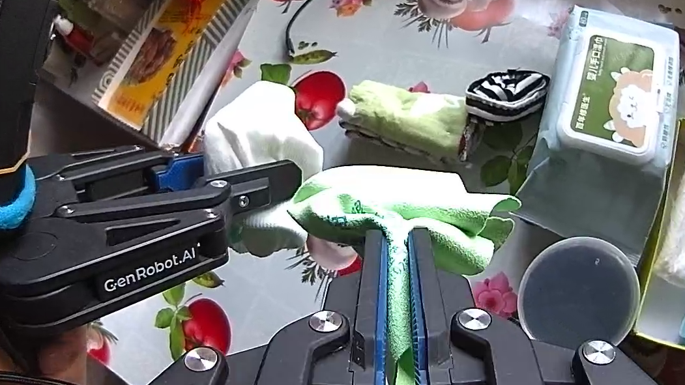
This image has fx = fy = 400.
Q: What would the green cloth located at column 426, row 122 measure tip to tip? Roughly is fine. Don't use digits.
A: Ten centimetres.
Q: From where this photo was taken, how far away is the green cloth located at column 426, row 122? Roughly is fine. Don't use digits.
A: Twenty-nine centimetres.
